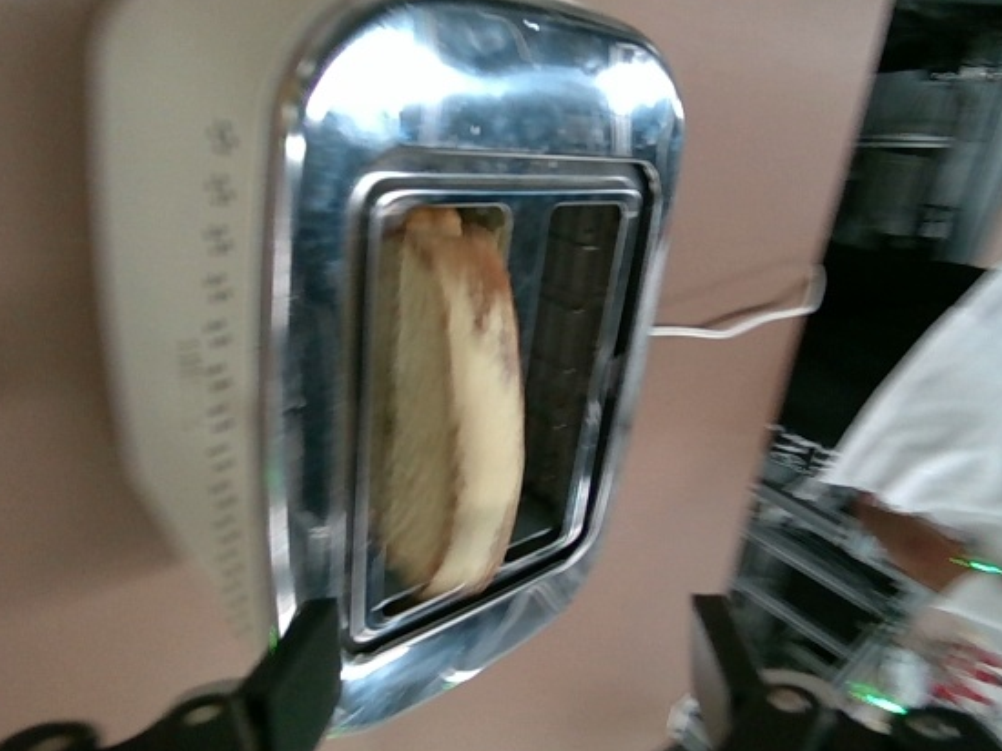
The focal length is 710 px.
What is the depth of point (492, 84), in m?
0.179
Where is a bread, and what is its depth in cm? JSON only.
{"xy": [452, 463], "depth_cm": 17.7}
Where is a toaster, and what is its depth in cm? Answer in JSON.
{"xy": [277, 112], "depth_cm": 15.3}
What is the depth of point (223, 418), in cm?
19.8
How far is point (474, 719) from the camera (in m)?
0.625
